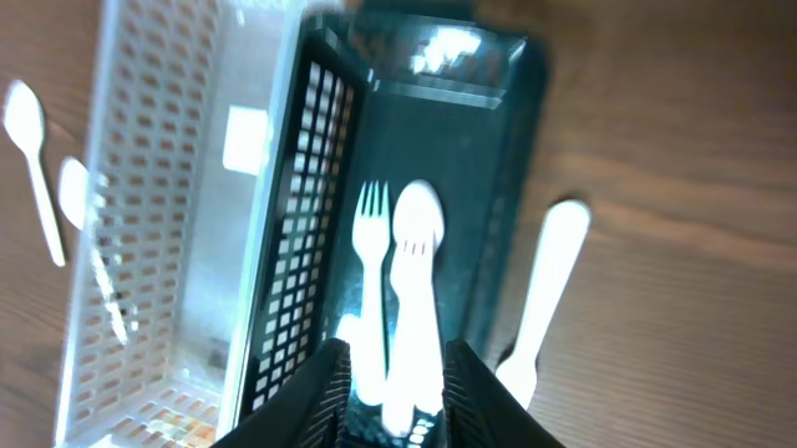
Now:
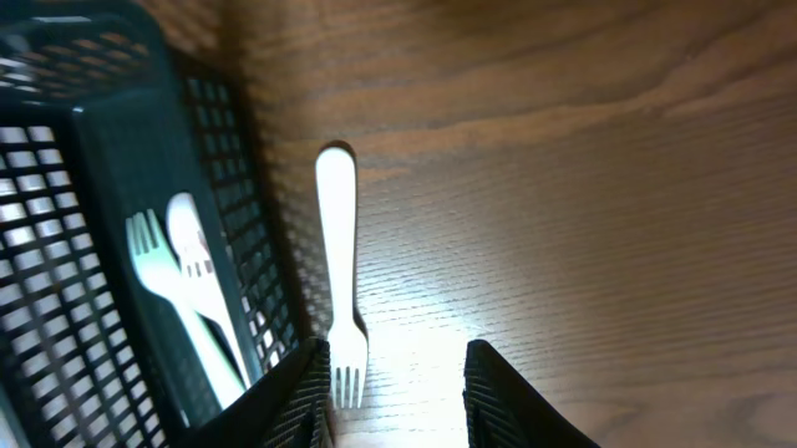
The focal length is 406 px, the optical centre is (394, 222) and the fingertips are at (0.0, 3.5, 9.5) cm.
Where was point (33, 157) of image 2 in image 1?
[328, 104]
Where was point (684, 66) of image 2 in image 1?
out of view
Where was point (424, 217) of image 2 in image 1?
[614, 288]
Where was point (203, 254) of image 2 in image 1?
[427, 238]
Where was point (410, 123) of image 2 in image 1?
[644, 206]
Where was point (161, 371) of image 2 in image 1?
[320, 317]
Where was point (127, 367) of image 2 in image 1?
[308, 300]
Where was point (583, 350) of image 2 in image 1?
out of view
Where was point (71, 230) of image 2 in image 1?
[320, 172]
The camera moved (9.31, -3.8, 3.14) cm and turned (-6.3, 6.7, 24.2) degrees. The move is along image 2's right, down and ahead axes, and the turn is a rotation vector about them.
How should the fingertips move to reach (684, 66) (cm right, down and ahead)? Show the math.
In image 1: out of view, so can't triangulate
Depth: about 20.9 cm
Right of the camera: about 15.1 cm
Down from the camera: about -8.1 cm
From the fingertips = (right, down, depth) - fingertips = (15.1, -8.1, 20.9) - (0.0, 3.5, 9.5) = (15.1, -11.6, 11.4) cm
Between the fingers? no
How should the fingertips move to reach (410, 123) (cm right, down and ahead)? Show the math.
In image 1: (644, 206)
Lens distortion: small
Without the rotation = (644, 206) rotated by (6.3, -6.7, -24.2) degrees = (553, 76)
Shift in x = 553 - 410 = 143 px
Pixels from centre = 553 - 394 = 159 px
Depth = (focal length * move right - pixels from centre * move ahead) / shift = (406 * 9.31 - 159 * 3.14) / 143 = (3779.86 - 499.26) / 143 = 3280.6 / 143 = 22.9 cm
Right of the camera = (x - centre x) * depth / focal length = (410 - 394) * 22.9 / 406 = 0.9 cm
Down from the camera = (y - centre y) * depth / focal length = (123 - 222) * 22.9 / 406 = -5.6 cm
From the fingertips = (right, down, depth) - fingertips = (0.9, -5.6, 22.9) - (0.0, 3.5, 9.5) = (0.9, -9.1, 13.4) cm
Between the fingers? no
